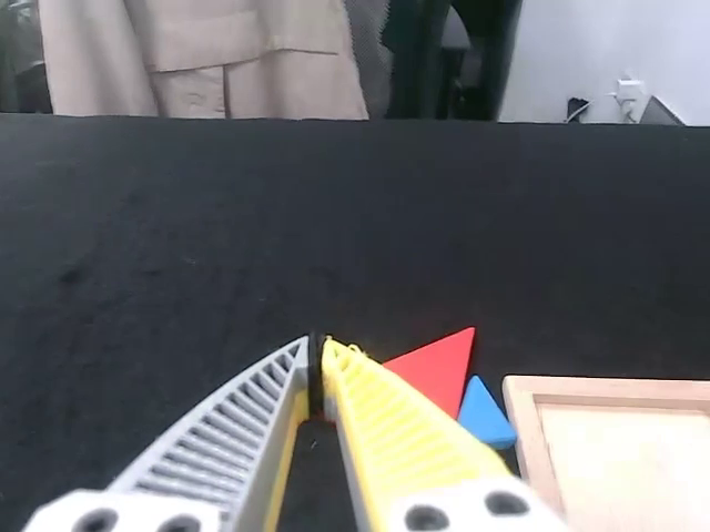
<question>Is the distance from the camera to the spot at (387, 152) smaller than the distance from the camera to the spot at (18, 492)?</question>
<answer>No</answer>
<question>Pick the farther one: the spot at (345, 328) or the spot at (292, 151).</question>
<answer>My answer is the spot at (292, 151).</answer>
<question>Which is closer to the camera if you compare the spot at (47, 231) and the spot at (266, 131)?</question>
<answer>It looks like the spot at (47, 231) is nearer.</answer>
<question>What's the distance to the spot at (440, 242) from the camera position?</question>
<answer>30.4 cm or so.</answer>
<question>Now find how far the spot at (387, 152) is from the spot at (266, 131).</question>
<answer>My estimate is 10.0 cm.</answer>
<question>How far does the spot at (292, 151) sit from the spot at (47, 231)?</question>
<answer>Best guess: 17.2 cm.</answer>
